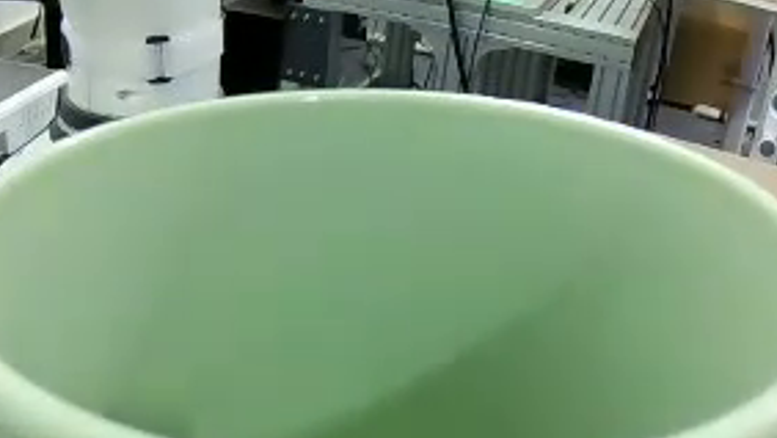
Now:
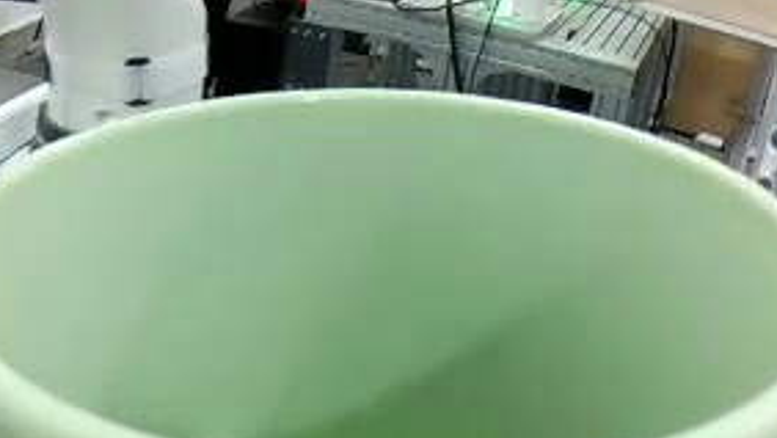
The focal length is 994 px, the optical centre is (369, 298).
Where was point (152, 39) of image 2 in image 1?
[171, 18]
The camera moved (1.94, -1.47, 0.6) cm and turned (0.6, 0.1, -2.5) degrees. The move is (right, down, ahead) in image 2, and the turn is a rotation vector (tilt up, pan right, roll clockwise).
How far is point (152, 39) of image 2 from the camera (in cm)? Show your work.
In image 1: (171, 18)
Lens distortion: too large to triangulate
Depth by eye ≈ 61.8 cm
